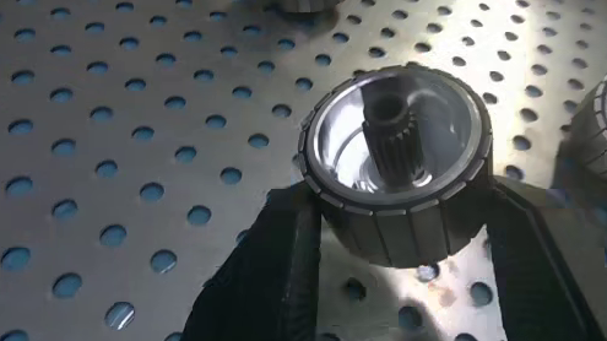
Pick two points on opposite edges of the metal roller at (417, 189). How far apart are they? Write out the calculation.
Physical size ≈ 4.5 cm
Edge pixels: (361, 77), (450, 254)
Size in the image = √((450 - 361)² + (254 - 77)²) = 198 px
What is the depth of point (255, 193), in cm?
13.6
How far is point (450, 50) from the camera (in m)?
0.191
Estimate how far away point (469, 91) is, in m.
0.099
